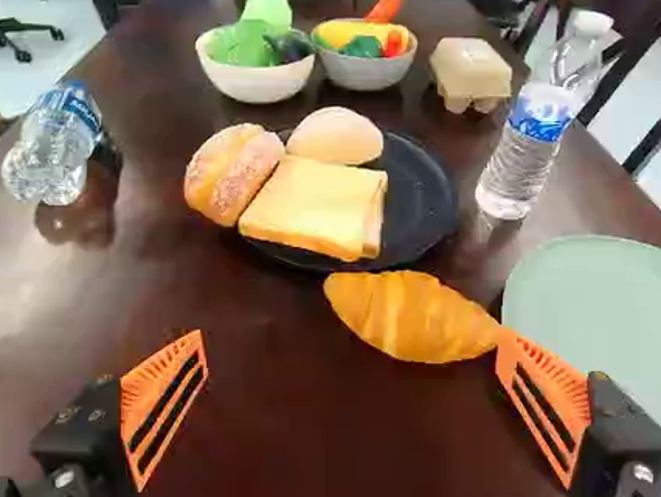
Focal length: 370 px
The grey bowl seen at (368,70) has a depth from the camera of 52.8 centimetres.
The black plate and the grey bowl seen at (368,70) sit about 23.1 centimetres from each other.
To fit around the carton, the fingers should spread 10.8 centimetres.
